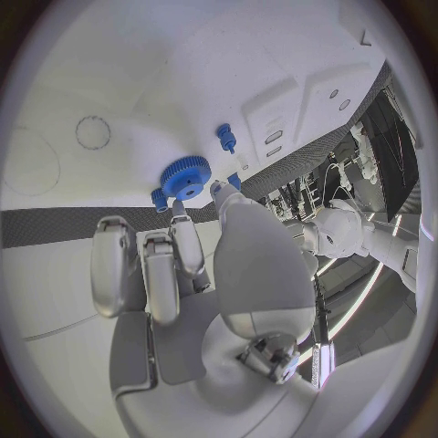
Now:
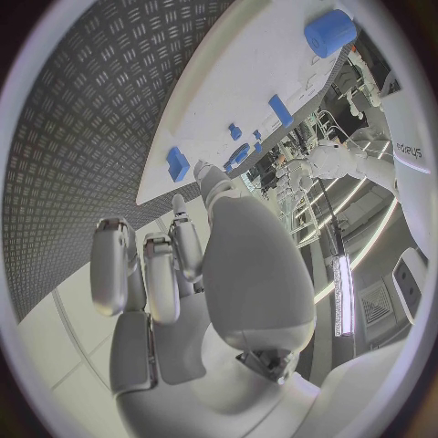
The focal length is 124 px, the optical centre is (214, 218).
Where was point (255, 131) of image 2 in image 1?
[226, 128]
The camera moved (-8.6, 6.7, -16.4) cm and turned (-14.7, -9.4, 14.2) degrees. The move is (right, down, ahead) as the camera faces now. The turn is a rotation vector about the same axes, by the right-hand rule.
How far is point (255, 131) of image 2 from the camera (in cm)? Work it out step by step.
Match in image 1: (226, 128)
Lens distortion: too large to triangulate
Estimated depth ≈ 24.0 cm
